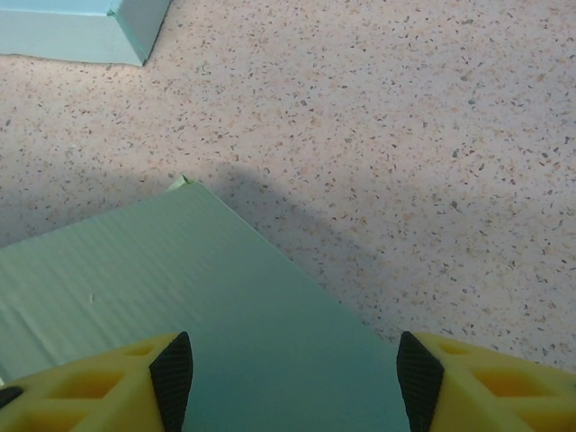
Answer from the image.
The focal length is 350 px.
Q1. how far away is pixel x=141, y=378 from the camera in this shot
In cm, please. Number only.
A1. 6.6

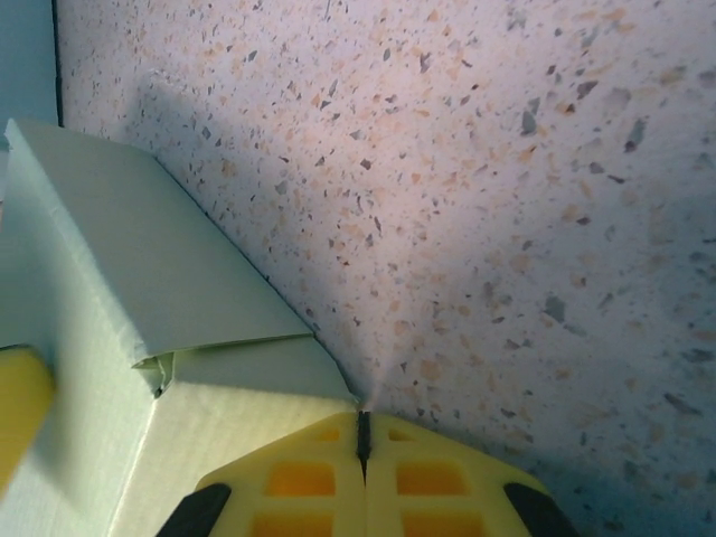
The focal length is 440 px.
Q2. how far away is pixel x=139, y=418 from the camera in this shot
In cm, please. Number only.
A2. 7.8

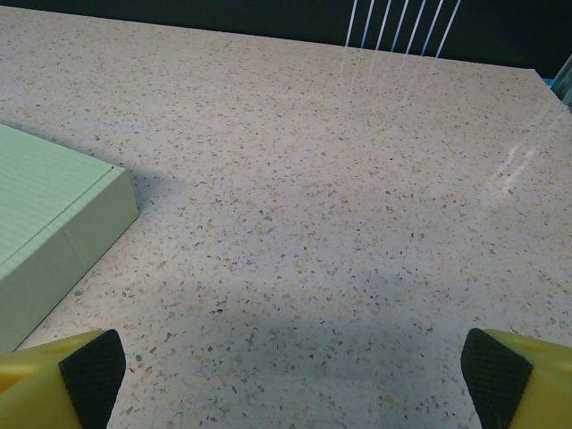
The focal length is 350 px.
Q3. how far away is pixel x=496, y=21 from the camera in this shot
In cm, please. Number only.
A3. 38.6

